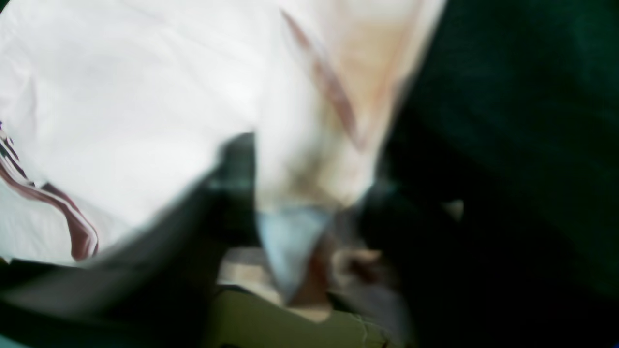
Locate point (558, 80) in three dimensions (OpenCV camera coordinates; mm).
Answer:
(76, -29, 80)

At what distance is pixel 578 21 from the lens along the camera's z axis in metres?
0.08

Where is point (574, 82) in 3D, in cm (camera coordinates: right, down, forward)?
(8.3, -2.9, 8.2)

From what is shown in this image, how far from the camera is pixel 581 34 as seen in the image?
0.258 feet

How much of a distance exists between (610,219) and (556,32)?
7.2 centimetres

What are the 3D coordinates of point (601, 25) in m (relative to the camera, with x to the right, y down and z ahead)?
(0.086, -0.044, 0.076)

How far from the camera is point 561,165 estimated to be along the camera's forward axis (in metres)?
0.09

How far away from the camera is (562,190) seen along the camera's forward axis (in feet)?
0.29

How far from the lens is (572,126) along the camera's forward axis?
0.272ft

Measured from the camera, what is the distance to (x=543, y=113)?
0.08m

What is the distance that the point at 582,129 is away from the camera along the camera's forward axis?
0.08m

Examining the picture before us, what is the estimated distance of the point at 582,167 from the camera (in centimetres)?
8.5

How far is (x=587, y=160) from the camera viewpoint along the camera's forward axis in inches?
3.35

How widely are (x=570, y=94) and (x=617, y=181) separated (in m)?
0.04
